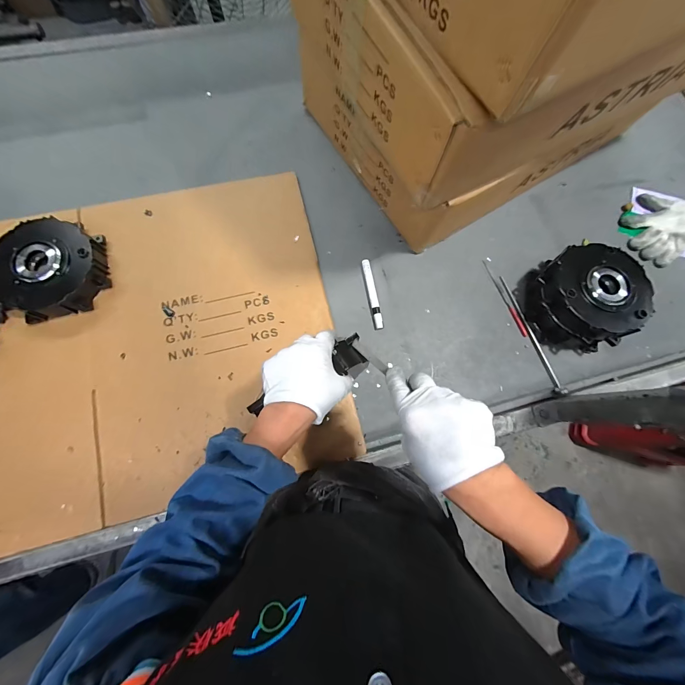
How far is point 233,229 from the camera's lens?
60.9 centimetres

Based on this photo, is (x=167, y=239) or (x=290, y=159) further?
(x=290, y=159)

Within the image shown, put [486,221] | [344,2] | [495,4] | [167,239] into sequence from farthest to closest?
1. [486,221]
2. [167,239]
3. [344,2]
4. [495,4]

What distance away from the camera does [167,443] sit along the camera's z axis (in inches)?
20.45

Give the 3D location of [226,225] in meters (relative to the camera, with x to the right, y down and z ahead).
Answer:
(-0.230, -0.231, 0.608)

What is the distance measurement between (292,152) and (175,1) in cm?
171.9

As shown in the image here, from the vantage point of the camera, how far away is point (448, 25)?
11.81 inches

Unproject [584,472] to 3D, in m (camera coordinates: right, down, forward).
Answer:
(1.056, 0.566, 1.339)

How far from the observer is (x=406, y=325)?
1.981 ft

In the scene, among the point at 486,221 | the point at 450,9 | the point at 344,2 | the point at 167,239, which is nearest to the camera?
the point at 450,9

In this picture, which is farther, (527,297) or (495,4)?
(527,297)

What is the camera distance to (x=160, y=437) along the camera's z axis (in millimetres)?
520

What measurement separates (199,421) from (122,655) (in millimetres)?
349

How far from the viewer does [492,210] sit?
64.2 centimetres

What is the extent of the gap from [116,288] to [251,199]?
12.08 inches

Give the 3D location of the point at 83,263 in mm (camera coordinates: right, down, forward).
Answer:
(-444, -135, 527)

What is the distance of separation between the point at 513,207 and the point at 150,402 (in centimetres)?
82.5

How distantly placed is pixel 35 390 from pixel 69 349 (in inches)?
3.31

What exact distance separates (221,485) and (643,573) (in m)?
0.353

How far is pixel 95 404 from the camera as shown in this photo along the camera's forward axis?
20.62 inches

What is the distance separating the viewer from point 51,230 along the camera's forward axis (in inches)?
21.15

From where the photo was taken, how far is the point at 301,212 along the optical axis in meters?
0.628
